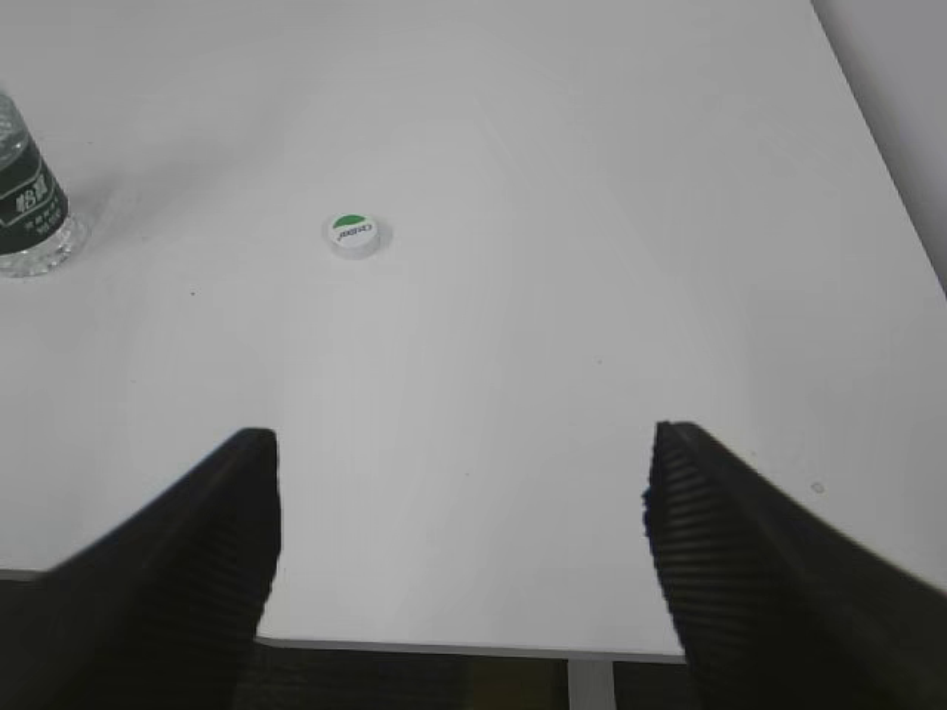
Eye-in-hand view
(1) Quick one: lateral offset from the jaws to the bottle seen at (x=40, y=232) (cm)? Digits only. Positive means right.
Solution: -24.0
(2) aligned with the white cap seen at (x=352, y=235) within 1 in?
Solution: No
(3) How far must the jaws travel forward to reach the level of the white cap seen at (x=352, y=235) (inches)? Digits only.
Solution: 13.2
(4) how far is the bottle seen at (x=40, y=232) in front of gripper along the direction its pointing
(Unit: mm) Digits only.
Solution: 311
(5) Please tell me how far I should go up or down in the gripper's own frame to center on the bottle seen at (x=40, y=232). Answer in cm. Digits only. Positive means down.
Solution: 5.0
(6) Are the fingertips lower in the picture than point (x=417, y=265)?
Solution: Yes
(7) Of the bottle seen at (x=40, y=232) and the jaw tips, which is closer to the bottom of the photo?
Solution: The jaw tips
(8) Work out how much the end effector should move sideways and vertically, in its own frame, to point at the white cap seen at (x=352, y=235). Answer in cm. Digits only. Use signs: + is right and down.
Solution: [-6.7, 6.1]
